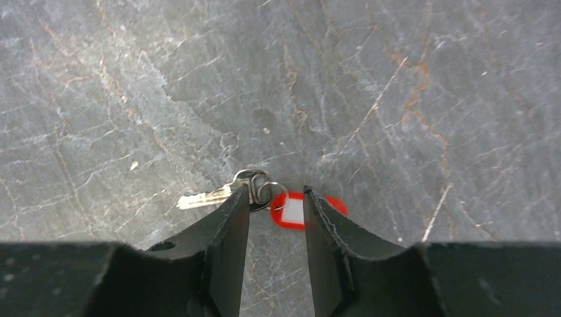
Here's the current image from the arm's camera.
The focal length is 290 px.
1. Of pixel (511, 211) and pixel (141, 197), is the latter farther from the camera?
no
2. What's the camera's distance to pixel (149, 152)? Tell me briefly.
I'd say 15.4 centimetres.
3. Let me know the depth of pixel (546, 43). Tell me briefly.
Estimated at 19.0 centimetres.
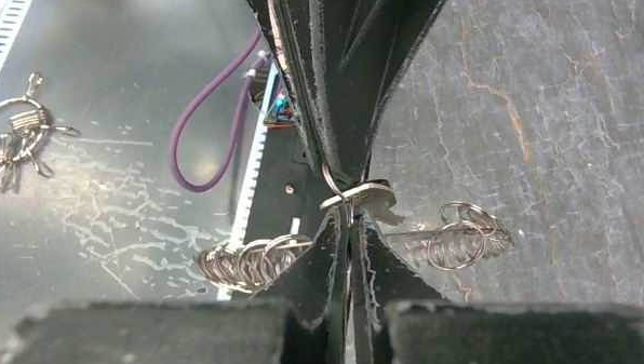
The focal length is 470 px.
4. Of pixel (314, 228) and pixel (333, 162), is the latter farther from the camera?
no
5. What's the camera's distance to pixel (639, 325)? Tell me briefly.
I'd say 3.2 centimetres.
6. Let me know the depth of pixel (295, 81). Tell me briefly.
Estimated at 14.2 centimetres.
